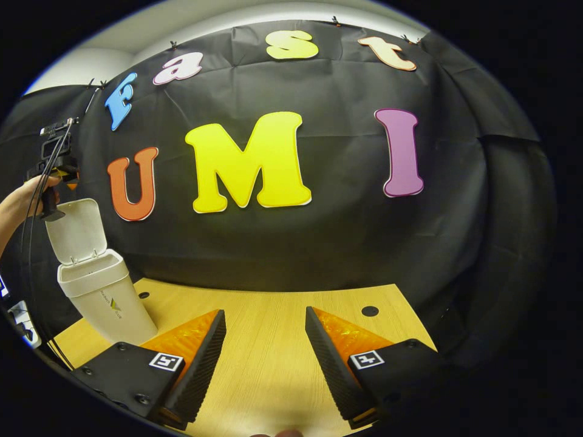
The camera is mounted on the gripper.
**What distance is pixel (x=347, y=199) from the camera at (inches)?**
19.9

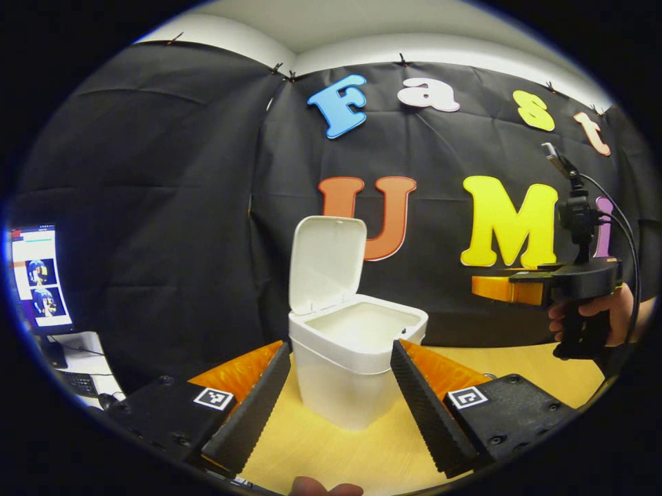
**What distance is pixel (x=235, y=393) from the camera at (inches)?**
2.9

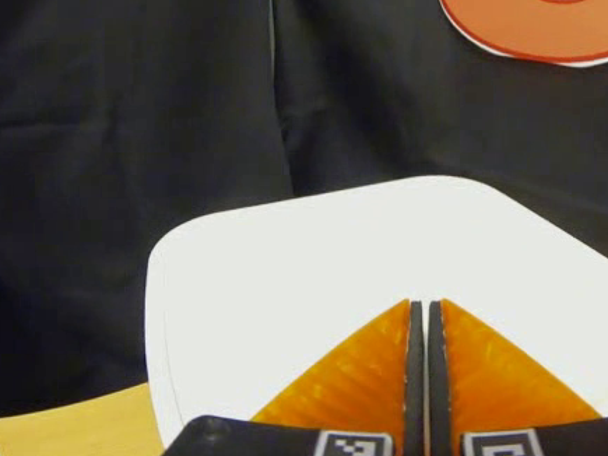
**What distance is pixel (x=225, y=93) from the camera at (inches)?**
24.9

